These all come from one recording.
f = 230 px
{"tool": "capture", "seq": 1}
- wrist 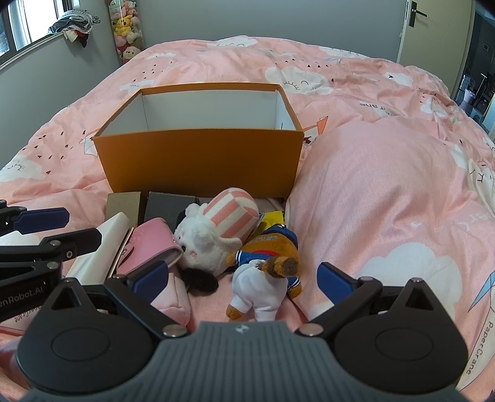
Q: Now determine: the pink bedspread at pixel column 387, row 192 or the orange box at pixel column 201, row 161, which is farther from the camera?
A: The orange box is the more distant one.
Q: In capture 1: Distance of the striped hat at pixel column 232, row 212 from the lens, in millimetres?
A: About 243 mm.
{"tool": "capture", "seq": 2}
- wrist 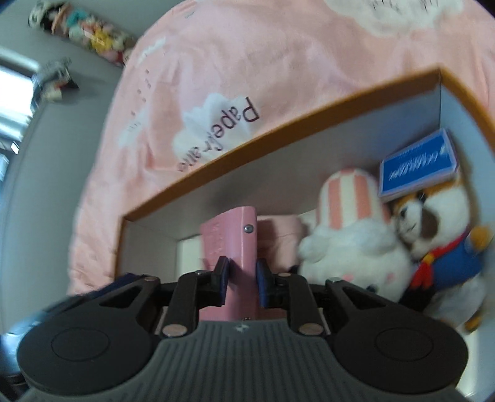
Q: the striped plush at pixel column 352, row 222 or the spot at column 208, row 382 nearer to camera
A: The closer one is the spot at column 208, row 382.
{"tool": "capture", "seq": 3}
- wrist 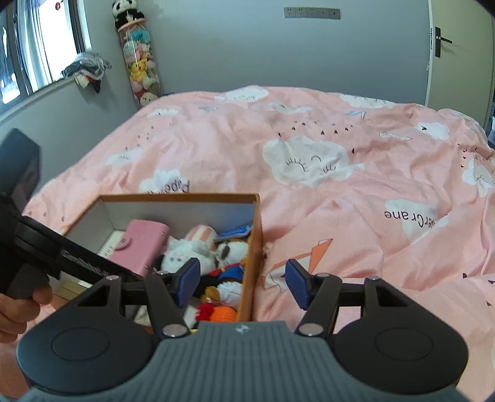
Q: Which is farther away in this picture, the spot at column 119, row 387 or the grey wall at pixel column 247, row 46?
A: The grey wall at pixel column 247, row 46, I'd say.
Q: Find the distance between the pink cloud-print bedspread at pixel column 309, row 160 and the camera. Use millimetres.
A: Depth: 520 mm.
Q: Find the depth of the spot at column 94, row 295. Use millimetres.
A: The depth is 71 mm.
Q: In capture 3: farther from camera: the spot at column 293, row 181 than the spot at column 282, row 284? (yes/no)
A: Yes.
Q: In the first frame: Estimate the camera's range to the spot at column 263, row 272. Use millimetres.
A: I'd estimate 181 mm.
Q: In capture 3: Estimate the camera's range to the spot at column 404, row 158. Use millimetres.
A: I'd estimate 496 mm.
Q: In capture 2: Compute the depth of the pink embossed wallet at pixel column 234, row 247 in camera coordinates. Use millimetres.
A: The pink embossed wallet at pixel column 234, row 247 sits about 148 mm away.
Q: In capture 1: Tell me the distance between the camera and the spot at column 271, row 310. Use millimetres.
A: About 190 mm from the camera.
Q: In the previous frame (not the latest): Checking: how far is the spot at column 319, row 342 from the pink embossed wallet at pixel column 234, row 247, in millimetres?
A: Estimated: 102 mm.
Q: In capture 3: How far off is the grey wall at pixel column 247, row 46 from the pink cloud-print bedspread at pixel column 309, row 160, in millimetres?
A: I'd say 1568 mm.
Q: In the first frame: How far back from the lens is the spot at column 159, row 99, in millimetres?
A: I'd say 449 mm.
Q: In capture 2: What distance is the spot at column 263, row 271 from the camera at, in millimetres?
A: 110 mm or so.
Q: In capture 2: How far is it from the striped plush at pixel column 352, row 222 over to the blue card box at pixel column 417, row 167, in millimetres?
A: Just about 59 mm.
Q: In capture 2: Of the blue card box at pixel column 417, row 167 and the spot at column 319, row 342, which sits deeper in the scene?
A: Farther: the blue card box at pixel column 417, row 167
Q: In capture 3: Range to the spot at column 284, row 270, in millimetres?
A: Estimated at 289 mm.
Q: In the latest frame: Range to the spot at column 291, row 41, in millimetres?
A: 1422 mm.
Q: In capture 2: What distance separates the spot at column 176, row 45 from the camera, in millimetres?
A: Maybe 280 mm.
